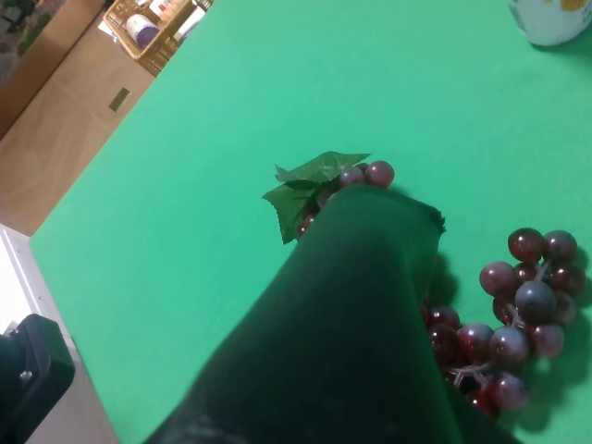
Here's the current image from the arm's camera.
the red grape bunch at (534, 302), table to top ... 3.8 cm.
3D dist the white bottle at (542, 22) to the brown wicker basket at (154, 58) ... 85.5 cm.
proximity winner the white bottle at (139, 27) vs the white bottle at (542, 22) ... The white bottle at (542, 22).
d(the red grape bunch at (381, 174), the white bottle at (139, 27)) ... 109.9 cm.
